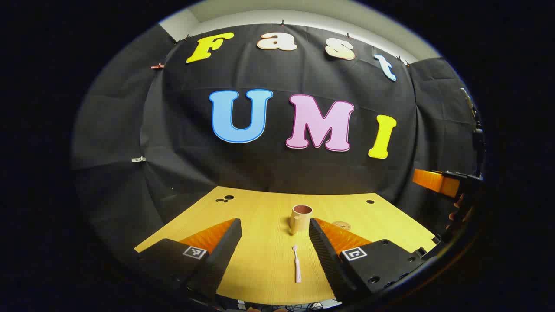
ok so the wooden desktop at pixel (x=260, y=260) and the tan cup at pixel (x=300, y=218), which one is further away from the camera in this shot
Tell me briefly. The tan cup.
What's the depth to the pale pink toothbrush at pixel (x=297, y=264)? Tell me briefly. 27.7 centimeters or so.
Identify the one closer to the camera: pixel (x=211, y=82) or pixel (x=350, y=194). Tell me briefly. Pixel (x=211, y=82) is closer to the camera.
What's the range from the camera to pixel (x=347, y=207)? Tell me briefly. 63.2 centimeters, roughly.
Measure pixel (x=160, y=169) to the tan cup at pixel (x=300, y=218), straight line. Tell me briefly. Somewhere around 77.9 centimeters.
